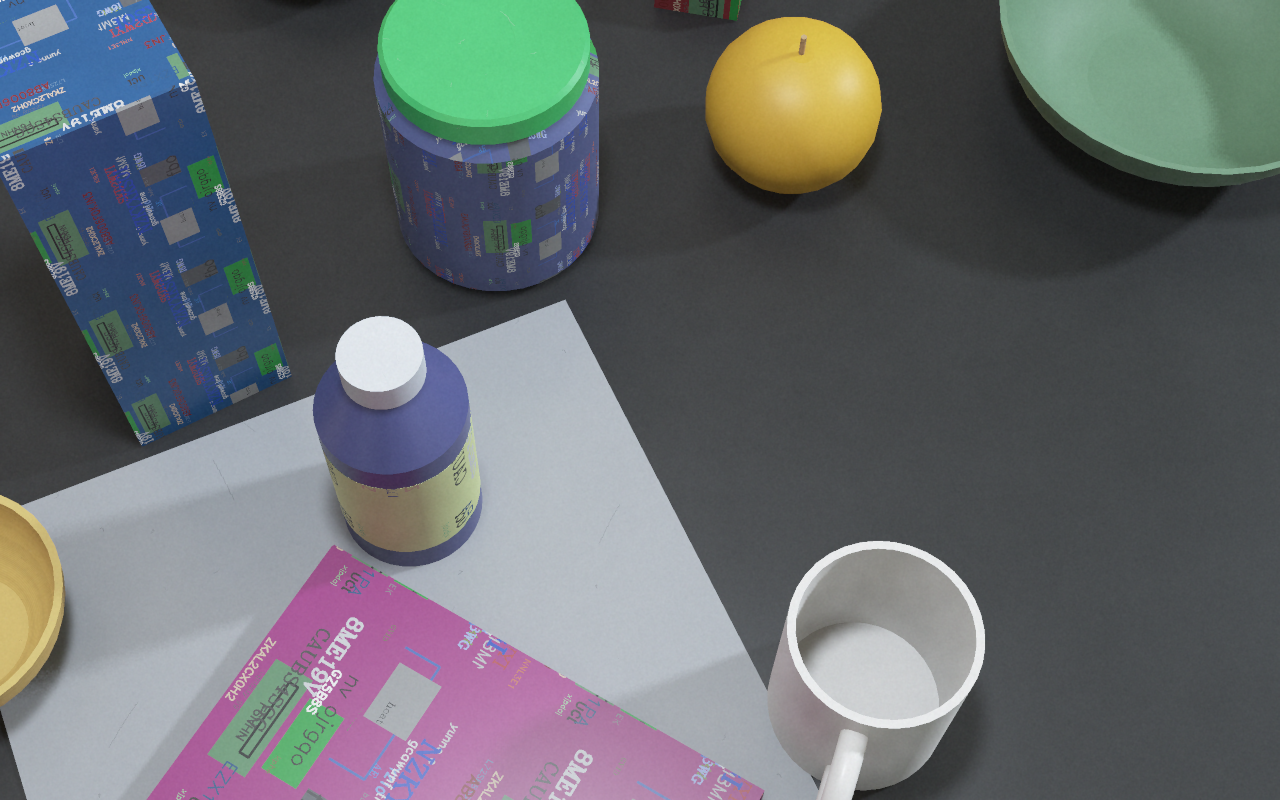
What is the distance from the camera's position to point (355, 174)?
76.5 cm

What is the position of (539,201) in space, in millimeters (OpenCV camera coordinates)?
(-40, -80, 680)

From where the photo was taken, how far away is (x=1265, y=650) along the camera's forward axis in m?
0.666

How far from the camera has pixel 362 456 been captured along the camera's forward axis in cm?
59.7

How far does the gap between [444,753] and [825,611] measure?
153mm

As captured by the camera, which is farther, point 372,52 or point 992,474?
point 372,52

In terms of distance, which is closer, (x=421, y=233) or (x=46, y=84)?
(x=46, y=84)

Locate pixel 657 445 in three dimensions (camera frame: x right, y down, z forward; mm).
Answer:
(7, 19, 703)

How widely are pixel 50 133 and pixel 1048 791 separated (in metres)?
0.424

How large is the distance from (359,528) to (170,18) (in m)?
0.300

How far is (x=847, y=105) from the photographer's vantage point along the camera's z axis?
0.713 meters

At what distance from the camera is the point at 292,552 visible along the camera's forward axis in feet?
2.217

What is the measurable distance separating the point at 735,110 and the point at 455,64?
13.2 centimetres

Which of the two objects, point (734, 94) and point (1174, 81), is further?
point (1174, 81)

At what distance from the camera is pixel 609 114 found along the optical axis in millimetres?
784

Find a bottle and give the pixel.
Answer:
[399,443]

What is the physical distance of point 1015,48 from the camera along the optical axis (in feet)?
2.446

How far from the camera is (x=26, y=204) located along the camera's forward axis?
1.795ft
